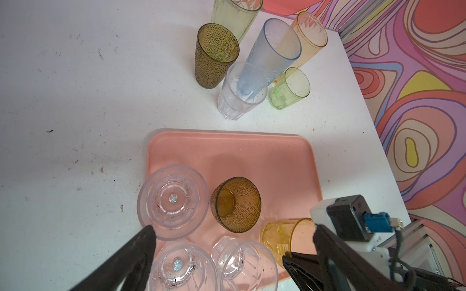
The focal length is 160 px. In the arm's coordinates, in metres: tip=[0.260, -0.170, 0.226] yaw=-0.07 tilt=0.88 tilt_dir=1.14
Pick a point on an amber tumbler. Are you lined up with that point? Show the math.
Amber tumbler: pixel (235, 198)
Going straight down, the gripper lands at: (184, 216)
Offset right in the image ≈ 0.092 m
Offset up in the image ≈ 0.028 m
Image right, in the arm's axes = (cos(yaw), sin(yaw)) = (cos(-0.07), sin(-0.07)) = (0.998, -0.070)
Image up, in the arm's axes = (-sin(yaw), cos(yaw)) = (0.070, 0.998)
Move = offset right * image right + offset up * image up = 0.092 * (0.998, -0.070) + 0.028 * (0.070, 0.998) = (0.094, 0.022) m
Goal = tip + move = (0.260, -0.170) + (0.094, 0.022) = (0.354, -0.148) m
Distance to move = sqrt(0.094^2 + 0.022^2) = 0.097 m
Lined up (within 0.02 m)? 0.097 >= 0.02, so no
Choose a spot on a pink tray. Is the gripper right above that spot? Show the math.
Pink tray: pixel (274, 160)
Going straight down, the gripper lands at: (184, 216)
Offset right in the image ≈ 0.194 m
Offset up in the image ≈ 0.108 m
Image right, in the arm's axes = (cos(yaw), sin(yaw)) = (cos(-0.07), sin(-0.07)) = (0.998, -0.070)
Image up, in the arm's axes = (-sin(yaw), cos(yaw)) = (0.070, 0.998)
Move = offset right * image right + offset up * image up = 0.194 * (0.998, -0.070) + 0.108 * (0.070, 0.998) = (0.201, 0.094) m
Goal = tip + move = (0.260, -0.170) + (0.201, 0.094) = (0.461, -0.076) m
Distance to move = sqrt(0.201^2 + 0.094^2) = 0.222 m
Lined up (within 0.02 m)? 0.222 >= 0.02, so no
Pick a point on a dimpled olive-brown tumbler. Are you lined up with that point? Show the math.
Dimpled olive-brown tumbler: pixel (217, 46)
Going straight down, the gripper lands at: (184, 216)
Offset right in the image ≈ 0.029 m
Offset up in the image ≈ 0.294 m
Image right, in the arm's axes = (cos(yaw), sin(yaw)) = (cos(-0.07), sin(-0.07)) = (0.998, -0.070)
Image up, in the arm's axes = (-sin(yaw), cos(yaw)) = (0.070, 0.998)
Move = offset right * image right + offset up * image up = 0.029 * (0.998, -0.070) + 0.294 * (0.070, 0.998) = (0.050, 0.291) m
Goal = tip + move = (0.260, -0.170) + (0.050, 0.291) = (0.310, 0.121) m
Distance to move = sqrt(0.050^2 + 0.291^2) = 0.295 m
Lined up (within 0.02 m)? 0.295 >= 0.02, so no
